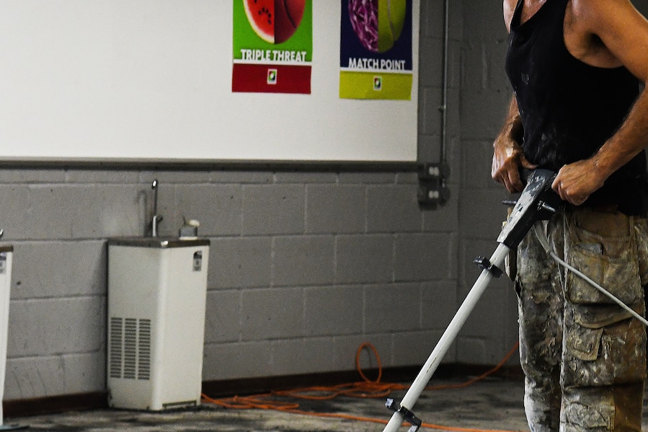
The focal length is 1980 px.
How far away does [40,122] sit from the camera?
8.59m

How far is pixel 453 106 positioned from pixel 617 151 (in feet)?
18.3

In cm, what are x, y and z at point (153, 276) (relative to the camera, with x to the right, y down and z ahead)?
(-74, 26, 870)

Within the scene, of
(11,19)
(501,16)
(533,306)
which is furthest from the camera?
(501,16)

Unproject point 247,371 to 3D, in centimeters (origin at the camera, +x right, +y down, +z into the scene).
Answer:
(-37, 75, 956)

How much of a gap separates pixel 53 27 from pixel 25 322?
4.20 ft

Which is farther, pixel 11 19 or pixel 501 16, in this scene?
pixel 501 16

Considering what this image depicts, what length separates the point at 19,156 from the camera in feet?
27.9

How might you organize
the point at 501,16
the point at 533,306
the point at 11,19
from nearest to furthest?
the point at 533,306, the point at 11,19, the point at 501,16

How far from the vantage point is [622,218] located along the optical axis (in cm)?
506

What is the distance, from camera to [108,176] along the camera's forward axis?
8892 mm

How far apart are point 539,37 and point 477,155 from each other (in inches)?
209

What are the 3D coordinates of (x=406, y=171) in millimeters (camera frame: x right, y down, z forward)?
(431, -232, 10271)

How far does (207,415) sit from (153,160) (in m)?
1.21

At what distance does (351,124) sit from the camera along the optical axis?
9.93 m

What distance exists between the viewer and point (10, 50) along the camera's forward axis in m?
8.43

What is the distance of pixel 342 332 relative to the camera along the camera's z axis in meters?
10.0

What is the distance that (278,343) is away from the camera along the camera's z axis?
31.8ft

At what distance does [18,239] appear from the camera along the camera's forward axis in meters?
8.55

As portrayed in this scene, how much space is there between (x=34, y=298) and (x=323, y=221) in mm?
1790

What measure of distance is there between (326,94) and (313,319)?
1125 millimetres

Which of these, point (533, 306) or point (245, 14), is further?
point (245, 14)
